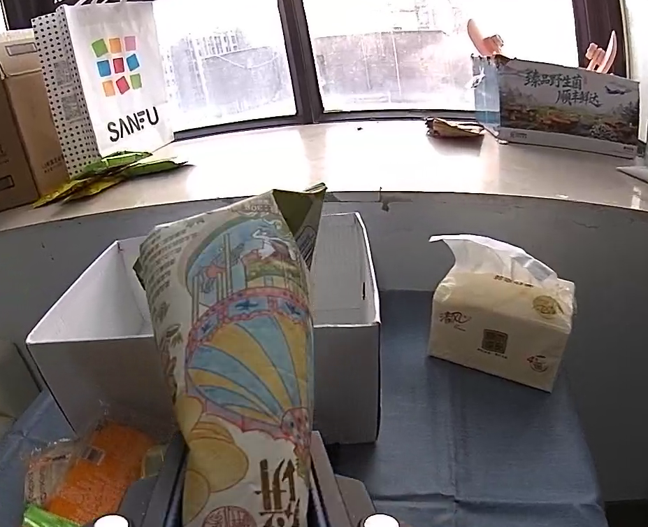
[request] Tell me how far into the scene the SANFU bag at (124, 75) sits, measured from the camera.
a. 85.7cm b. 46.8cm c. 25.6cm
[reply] a.
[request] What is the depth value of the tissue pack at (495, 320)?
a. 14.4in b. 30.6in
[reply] a.
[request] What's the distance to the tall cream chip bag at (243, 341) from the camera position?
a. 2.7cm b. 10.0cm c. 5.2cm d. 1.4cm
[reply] b.
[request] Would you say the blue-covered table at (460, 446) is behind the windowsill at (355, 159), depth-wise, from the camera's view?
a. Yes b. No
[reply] b.
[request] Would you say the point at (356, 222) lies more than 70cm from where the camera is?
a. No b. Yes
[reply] a.
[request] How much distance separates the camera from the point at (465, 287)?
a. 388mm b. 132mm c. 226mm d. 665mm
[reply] a.
